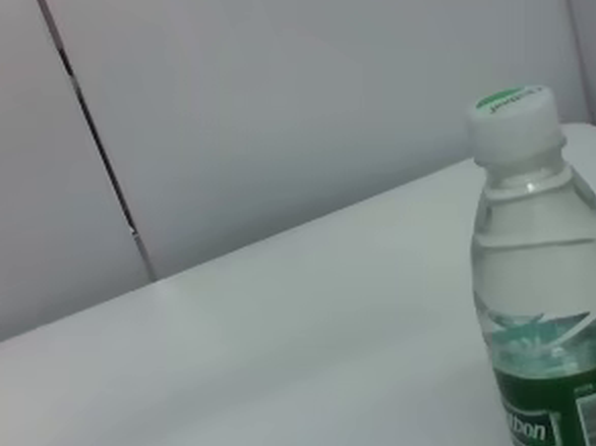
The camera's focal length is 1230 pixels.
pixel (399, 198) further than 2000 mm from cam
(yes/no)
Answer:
No
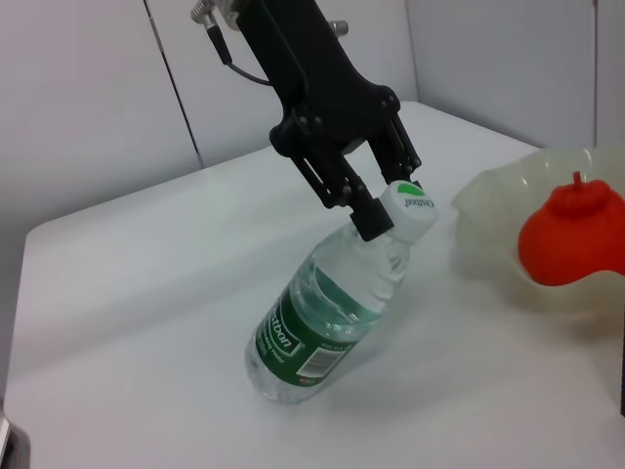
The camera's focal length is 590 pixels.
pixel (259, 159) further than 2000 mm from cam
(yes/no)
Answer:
No
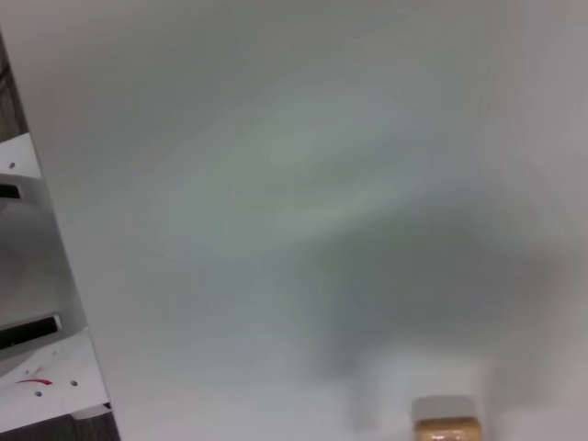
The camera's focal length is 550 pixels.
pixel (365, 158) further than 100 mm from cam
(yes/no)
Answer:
Yes
